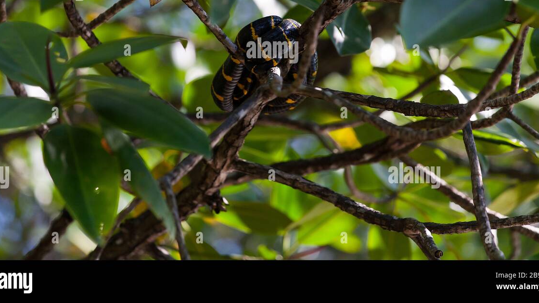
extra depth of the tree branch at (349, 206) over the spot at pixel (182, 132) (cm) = 24
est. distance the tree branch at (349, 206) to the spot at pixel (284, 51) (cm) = 25
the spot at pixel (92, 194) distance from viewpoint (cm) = 103
